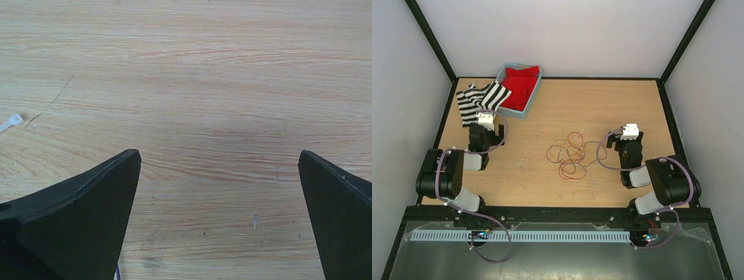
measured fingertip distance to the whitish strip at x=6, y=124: 18.4 cm
